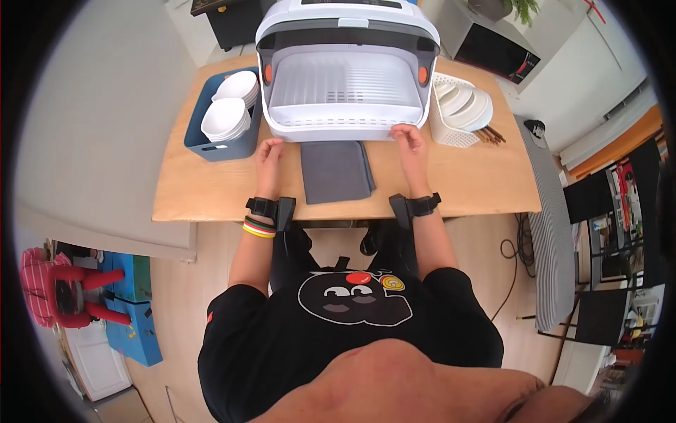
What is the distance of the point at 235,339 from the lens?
196mm

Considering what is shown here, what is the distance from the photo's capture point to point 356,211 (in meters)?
0.462

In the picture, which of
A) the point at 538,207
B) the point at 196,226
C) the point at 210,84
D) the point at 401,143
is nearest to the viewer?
the point at 401,143

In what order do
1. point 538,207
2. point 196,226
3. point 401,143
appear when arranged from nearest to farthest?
point 401,143 → point 538,207 → point 196,226

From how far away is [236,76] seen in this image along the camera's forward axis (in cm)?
43.9

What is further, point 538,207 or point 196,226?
point 196,226

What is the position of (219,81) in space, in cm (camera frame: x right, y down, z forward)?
(-33.7, -34.6, 42.8)

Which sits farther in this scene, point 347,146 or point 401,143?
point 347,146

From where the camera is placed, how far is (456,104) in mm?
437

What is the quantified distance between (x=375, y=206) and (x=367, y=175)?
0.069m

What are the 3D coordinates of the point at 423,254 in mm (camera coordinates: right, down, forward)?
(152, 84, 398)

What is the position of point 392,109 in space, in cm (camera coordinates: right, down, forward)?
(11.3, -24.3, 47.0)

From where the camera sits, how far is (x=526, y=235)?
135.4cm

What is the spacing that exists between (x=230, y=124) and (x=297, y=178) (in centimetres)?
19.0

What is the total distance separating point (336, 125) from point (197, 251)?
4.252ft

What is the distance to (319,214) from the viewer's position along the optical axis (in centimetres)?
45.3

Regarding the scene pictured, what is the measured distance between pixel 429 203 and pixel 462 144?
0.253 metres

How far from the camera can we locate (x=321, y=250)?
1.212 metres

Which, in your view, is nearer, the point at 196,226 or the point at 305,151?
the point at 305,151

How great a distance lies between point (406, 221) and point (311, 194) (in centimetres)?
20.5

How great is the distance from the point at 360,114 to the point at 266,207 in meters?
0.296

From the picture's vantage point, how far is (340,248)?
1230 mm

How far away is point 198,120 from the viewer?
0.386 metres
